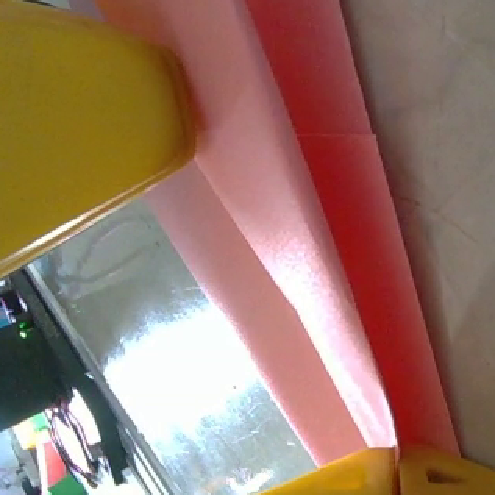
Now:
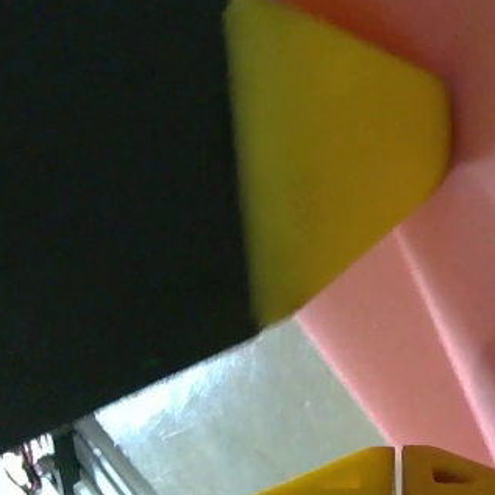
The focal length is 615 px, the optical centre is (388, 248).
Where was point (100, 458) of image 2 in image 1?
[135, 446]
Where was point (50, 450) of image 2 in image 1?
[98, 437]
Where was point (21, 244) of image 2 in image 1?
out of view
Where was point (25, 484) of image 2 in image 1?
[85, 469]
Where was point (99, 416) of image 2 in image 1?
[126, 405]
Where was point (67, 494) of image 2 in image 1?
[117, 479]
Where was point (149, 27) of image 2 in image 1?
out of view
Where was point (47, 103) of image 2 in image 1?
out of view
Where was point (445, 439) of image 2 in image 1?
[326, 420]
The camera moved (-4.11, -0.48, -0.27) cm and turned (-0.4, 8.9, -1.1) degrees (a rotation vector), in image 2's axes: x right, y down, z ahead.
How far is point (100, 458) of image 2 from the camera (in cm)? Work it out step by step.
In image 1: (135, 446)
Lens distortion: small
Without the rotation = (135, 446) rotated by (0.4, -8.9, 1.1) degrees = (11, 451)
Disparity in x = 11 - 100 = -89 px
Pixels from centre = 11 - 388 = -377 px
Depth = (focal length * move right - pixels from centre * move ahead) / disparity = (615 * (-4.11) - (-377) * (-0.27)) / (-89) = (-2527.65 - 101.79) / (-89) = -2629.44 / (-89) = 29.5 cm
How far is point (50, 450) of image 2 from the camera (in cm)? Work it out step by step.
In image 1: (98, 437)
Lens distortion: small
Without the rotation = (98, 437) rotated by (0.4, -8.9, 1.1) degrees = (-32, 443)
Disparity in x = -32 - 50 = -82 px
Pixels from centre = -32 - 388 = -420 px
Depth = (focal length * move right - pixels from centre * move ahead) / disparity = (615 * (-4.11) - (-420) * (-0.27)) / (-82) = (-2527.65 - 113.4) / (-82) = -2641.05 / (-82) = 32.2 cm
